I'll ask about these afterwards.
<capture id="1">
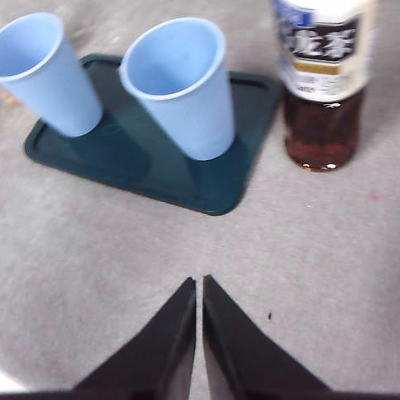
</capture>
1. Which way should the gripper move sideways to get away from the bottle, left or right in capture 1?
left
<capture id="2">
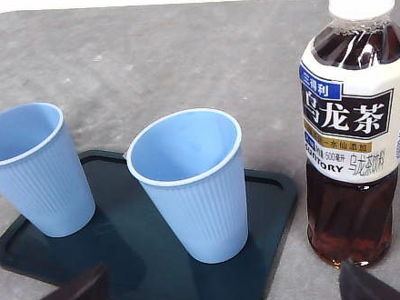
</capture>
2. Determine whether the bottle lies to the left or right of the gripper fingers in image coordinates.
right
